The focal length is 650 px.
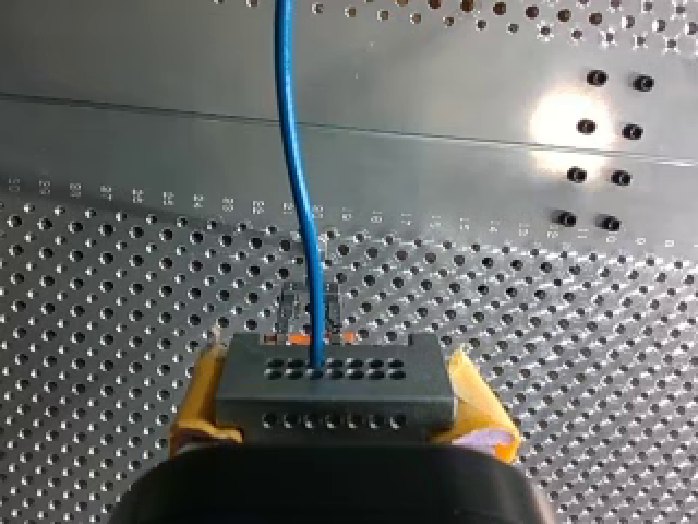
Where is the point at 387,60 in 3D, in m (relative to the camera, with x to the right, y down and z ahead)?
(0.024, -0.126, 0.415)

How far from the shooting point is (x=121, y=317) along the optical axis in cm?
45.4

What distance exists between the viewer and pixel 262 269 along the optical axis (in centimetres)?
44.9

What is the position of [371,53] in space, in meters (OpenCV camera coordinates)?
(0.014, -0.129, 0.413)

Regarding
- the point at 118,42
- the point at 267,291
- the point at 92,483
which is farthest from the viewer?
the point at 92,483

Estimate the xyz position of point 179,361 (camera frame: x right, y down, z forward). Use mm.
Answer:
(-122, 72, 468)

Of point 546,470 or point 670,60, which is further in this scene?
point 546,470

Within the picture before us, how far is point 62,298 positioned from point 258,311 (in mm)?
136

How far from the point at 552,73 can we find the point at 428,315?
0.177 m

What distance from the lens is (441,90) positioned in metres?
0.422

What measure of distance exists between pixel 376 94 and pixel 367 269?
0.379 ft

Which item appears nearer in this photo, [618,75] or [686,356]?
[618,75]

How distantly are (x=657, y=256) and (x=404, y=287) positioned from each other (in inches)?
6.82

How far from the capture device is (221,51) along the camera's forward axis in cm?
40.9

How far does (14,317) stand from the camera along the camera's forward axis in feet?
1.476

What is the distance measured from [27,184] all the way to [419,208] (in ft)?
0.849

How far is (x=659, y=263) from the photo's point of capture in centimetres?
46.1

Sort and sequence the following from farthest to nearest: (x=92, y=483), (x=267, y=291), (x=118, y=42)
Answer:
(x=92, y=483), (x=267, y=291), (x=118, y=42)

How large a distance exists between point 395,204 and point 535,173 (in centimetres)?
9.3

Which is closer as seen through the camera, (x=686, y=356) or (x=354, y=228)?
(x=354, y=228)

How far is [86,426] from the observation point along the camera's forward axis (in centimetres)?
47.6

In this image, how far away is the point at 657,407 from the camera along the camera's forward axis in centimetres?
49.5

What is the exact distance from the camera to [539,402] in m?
0.487
